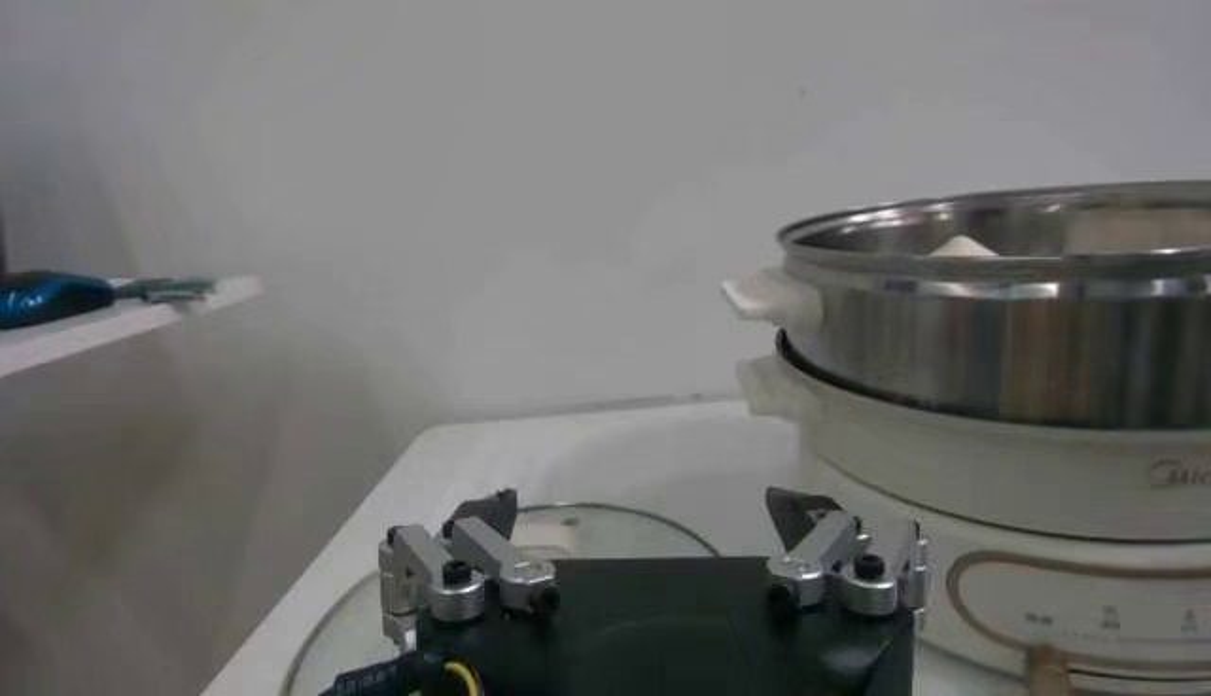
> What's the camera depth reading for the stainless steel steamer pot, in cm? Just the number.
24.1
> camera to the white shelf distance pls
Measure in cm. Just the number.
40.6
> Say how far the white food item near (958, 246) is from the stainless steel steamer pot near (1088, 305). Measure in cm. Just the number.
19.9
